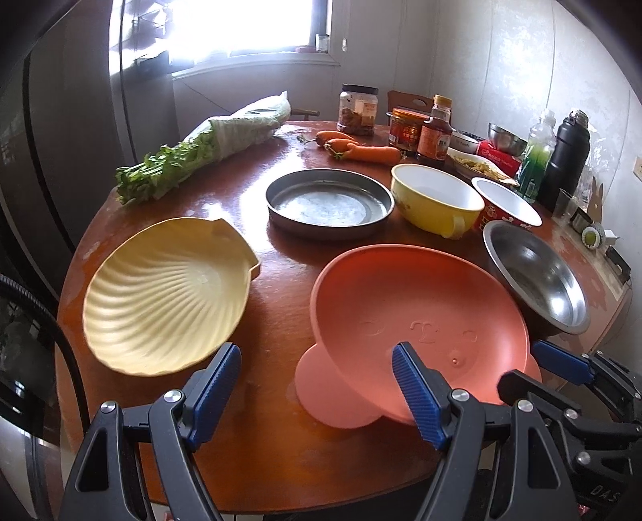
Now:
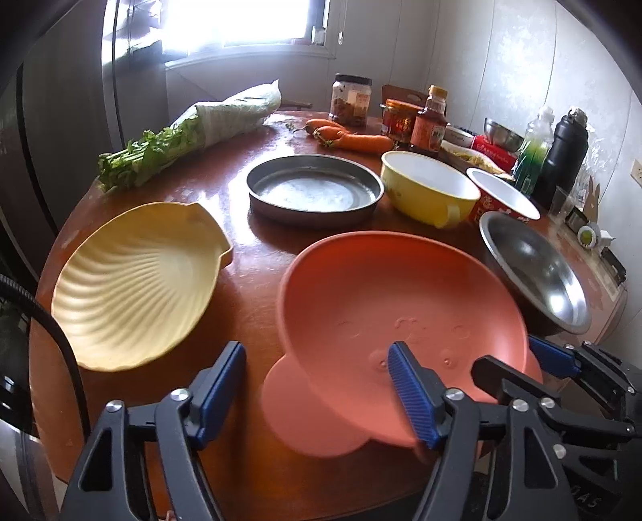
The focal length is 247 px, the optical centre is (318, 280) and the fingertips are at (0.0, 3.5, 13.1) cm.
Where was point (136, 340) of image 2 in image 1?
[170, 347]
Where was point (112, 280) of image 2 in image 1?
[141, 291]
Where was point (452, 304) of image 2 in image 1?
[457, 309]
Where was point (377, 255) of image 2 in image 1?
[390, 266]
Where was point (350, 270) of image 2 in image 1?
[366, 281]
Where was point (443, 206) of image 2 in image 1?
[449, 218]
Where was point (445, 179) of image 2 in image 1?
[451, 190]
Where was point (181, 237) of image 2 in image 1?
[207, 251]
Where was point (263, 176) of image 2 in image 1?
[280, 191]
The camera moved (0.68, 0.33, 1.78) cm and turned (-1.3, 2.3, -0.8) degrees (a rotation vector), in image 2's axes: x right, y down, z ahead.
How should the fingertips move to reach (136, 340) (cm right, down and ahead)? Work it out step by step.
Match in image 1: (170, 347)
Lens distortion: too large to triangulate
Estimated depth ≈ 11.4 cm
Right of the camera ≈ -10.9 cm
Down from the camera ≈ 3.6 cm
Offset = (right, down, depth) - fingertips = (-10.9, 3.6, 11.4) - (0.0, 3.5, 13.1) = (-10.9, 0.1, -1.7) cm
Between the fingers? no
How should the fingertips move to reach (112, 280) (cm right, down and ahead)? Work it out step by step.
Match in image 1: (141, 291)
Lens distortion: too large to triangulate
Estimated depth ≈ 13.8 cm
Right of the camera ≈ -15.6 cm
Down from the camera ≈ 0.0 cm
Offset = (right, down, depth) - fingertips = (-15.6, 0.0, 13.8) - (0.0, 3.5, 13.1) = (-15.6, -3.5, 0.7) cm
Between the fingers? no
